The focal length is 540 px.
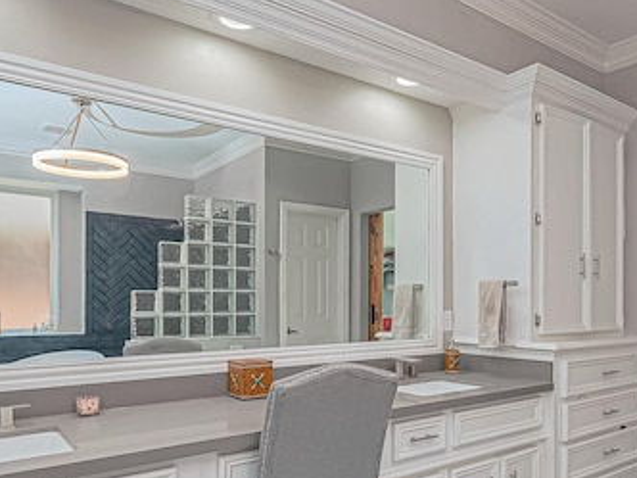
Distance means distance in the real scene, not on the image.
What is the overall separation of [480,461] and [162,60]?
206cm

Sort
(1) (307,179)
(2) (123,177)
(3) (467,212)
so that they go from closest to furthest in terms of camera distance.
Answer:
(2) (123,177)
(1) (307,179)
(3) (467,212)

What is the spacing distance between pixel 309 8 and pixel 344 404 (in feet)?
4.73

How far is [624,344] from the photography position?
2.91 m

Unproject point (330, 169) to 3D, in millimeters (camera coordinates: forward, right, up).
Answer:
(2632, 60, 314)

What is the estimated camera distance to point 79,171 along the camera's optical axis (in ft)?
6.60

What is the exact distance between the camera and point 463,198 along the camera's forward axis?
3.04 metres

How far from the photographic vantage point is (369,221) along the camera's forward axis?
2793 millimetres

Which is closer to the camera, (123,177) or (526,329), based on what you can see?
(123,177)

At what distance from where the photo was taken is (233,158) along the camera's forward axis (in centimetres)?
232

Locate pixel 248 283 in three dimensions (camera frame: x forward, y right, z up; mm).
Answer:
(2339, -301, -199)

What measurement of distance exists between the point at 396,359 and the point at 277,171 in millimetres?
1098

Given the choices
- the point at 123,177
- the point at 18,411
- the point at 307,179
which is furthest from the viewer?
the point at 307,179

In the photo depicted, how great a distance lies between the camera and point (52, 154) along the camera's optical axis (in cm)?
195

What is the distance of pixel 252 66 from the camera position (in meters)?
2.37

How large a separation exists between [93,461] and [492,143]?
2.43 meters

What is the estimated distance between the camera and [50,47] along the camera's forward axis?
75.1 inches

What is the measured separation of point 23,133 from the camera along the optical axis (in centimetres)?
190

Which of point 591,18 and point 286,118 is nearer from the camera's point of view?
point 286,118

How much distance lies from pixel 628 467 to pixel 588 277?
1.10 meters

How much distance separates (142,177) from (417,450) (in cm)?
148

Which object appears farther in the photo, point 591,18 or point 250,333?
point 591,18

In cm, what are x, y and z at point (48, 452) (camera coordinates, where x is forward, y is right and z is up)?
(141, -72, -58)
